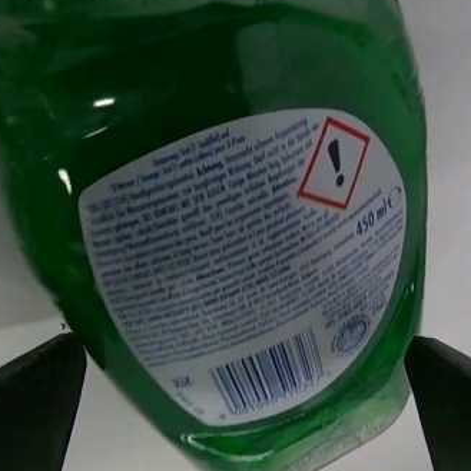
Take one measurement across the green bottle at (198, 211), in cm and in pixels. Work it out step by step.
Actual size ~ 9.1 cm
Edge pixels: (10, 211), (425, 211)
Apparent size = 425 - 10 = 415 px
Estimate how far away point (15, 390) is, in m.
0.11
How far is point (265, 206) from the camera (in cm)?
10.5
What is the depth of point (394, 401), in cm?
16.8
